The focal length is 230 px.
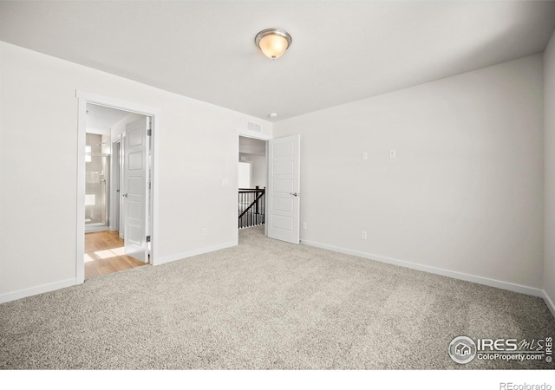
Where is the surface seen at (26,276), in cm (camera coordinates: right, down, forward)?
(-255, 82, 235)

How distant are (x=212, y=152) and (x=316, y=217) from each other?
2221mm

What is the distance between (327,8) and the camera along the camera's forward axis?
69.7 inches

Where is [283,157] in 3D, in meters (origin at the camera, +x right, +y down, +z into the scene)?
(0.12, -0.77, 4.73)

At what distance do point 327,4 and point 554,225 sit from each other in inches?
107

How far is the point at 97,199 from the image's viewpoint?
6.26 m

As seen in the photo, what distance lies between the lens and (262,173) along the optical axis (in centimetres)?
1145

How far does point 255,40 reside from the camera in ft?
7.01

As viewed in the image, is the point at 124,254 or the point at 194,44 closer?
the point at 194,44

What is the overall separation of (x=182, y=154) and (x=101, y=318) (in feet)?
7.68

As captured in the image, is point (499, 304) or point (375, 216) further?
point (375, 216)

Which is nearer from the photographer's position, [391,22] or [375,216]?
[391,22]

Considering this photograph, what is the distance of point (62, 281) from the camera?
8.36 feet

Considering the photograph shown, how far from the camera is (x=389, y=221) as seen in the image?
3439 mm

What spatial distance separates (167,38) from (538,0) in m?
2.94

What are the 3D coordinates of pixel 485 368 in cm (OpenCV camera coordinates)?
(128, 107, 143)

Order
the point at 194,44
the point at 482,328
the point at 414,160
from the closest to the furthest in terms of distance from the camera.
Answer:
1. the point at 482,328
2. the point at 194,44
3. the point at 414,160

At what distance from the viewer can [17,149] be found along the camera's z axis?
2.29 meters

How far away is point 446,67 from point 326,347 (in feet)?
10.4

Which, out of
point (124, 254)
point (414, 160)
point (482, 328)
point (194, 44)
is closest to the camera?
point (482, 328)

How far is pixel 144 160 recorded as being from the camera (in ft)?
11.2

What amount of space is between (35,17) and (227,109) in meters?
2.53

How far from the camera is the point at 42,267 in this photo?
8.02ft
